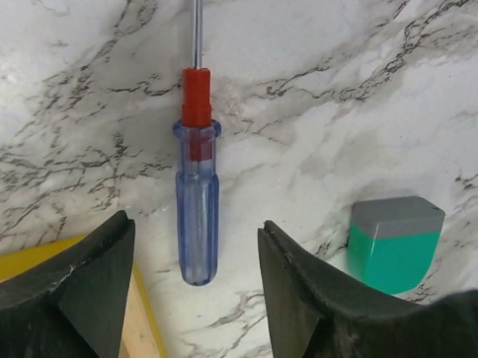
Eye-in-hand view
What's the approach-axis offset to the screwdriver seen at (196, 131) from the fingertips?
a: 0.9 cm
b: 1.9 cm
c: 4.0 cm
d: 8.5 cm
c: 4.0 cm
